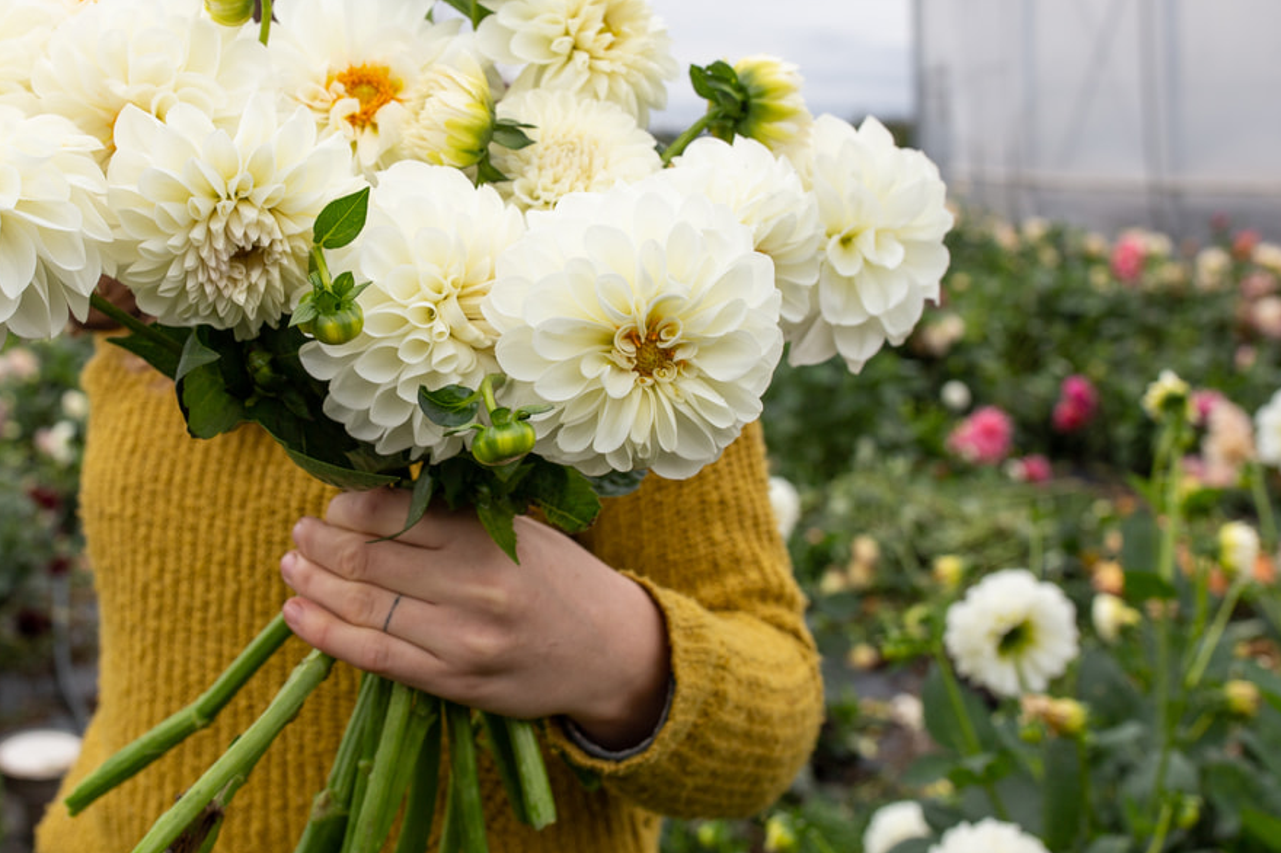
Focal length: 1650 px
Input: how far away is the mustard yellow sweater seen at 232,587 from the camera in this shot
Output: 30.8 in
